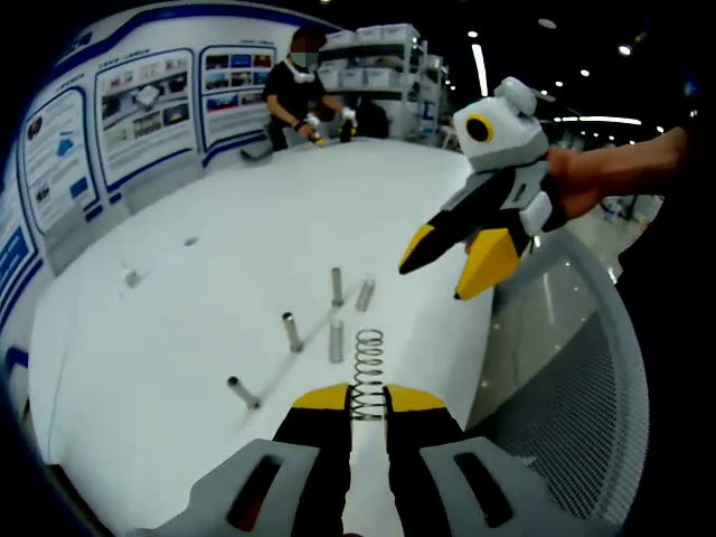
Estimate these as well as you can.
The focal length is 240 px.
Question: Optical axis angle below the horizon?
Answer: around 39°

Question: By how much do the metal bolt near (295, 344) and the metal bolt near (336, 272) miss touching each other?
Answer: around 3 in

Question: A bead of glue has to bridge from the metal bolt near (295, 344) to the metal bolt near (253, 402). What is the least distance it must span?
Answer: around 3 in

